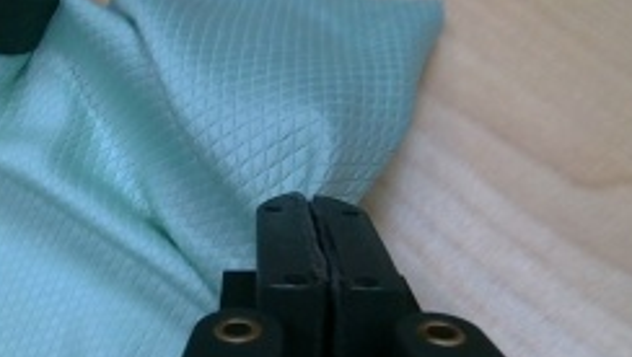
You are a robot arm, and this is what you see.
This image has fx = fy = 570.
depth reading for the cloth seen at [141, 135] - 4.9 in.
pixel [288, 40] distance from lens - 5.3 in.
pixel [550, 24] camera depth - 7.0 in.
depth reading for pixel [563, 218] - 5.8 in.
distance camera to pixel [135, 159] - 5.0 in.
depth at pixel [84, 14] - 5.1 in.
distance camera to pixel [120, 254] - 5.5 in.
